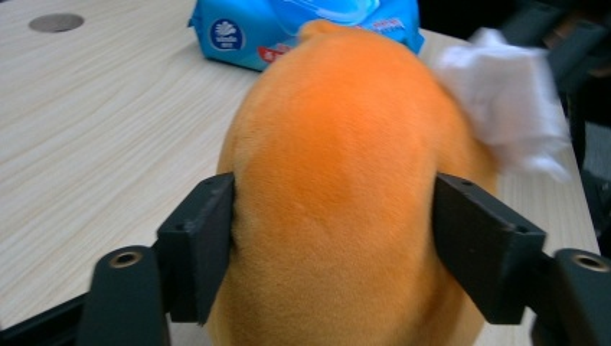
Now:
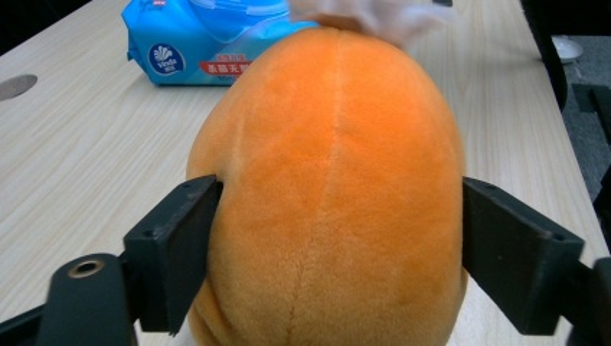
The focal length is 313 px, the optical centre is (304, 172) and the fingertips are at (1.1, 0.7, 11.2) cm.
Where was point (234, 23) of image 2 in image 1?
[303, 20]
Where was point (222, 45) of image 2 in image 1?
[287, 36]
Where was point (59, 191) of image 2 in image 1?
[96, 133]
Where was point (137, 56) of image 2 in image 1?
[198, 25]
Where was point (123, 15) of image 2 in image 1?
out of view
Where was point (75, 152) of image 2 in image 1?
[116, 99]
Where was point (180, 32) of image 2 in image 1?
[250, 14]
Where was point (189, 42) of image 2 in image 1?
[256, 25]
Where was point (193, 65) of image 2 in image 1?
[252, 48]
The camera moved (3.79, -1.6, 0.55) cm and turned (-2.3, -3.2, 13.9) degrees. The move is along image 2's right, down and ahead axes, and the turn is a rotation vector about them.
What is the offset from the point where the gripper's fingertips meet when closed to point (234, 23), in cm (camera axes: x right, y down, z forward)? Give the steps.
Same point in image 1: (303, 20)
Lens distortion: small
Without the rotation = (303, 20) rotated by (2.3, 3.2, -13.9) degrees = (282, 7)
Disparity in x = 282 - 234 = 48 px
Pixels from centre = 282 - 304 = -22 px
Depth = (focal length * move right - pixels from centre * move ahead) / disparity = (313 * 3.79 - (-22) * 0.55) / 48 = (1186.27 - (-12.1)) / 48 = 1198.37 / 48 = 25.0 cm
Right of the camera = (x - centre x) * depth / focal length = (234 - 304) * 25.0 / 313 = -5.6 cm
Down from the camera = (y - centre y) * depth / focal length = (23 - 172) * 25.0 / 313 = -11.9 cm
From the fingertips = (right, down, depth) - fingertips = (-5.6, -11.9, 25.0) - (1.1, 0.7, 11.2) = (-6.7, -12.6, 13.8) cm
Would closing now pinch that exact spot? no
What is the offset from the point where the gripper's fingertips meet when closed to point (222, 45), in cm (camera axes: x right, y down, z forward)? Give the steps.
Same point in image 1: (287, 36)
Lens distortion: small
Without the rotation = (287, 36) rotated by (2.3, 3.2, -13.9) degrees = (270, 28)
Disparity in x = 270 - 222 = 48 px
Pixels from centre = 270 - 304 = -34 px
Depth = (focal length * move right - pixels from centre * move ahead) / disparity = (313 * 3.79 - (-34) * 0.55) / 48 = (1186.27 - (-18.7)) / 48 = 1204.97 / 48 = 25.1 cm
Right of the camera = (x - centre x) * depth / focal length = (222 - 304) * 25.1 / 313 = -6.6 cm
Down from the camera = (y - centre y) * depth / focal length = (45 - 172) * 25.1 / 313 = -10.2 cm
From the fingertips = (right, down, depth) - fingertips = (-6.6, -10.2, 25.1) - (1.1, 0.7, 11.2) = (-7.7, -10.9, 13.9) cm
Would closing now pinch that exact spot? no
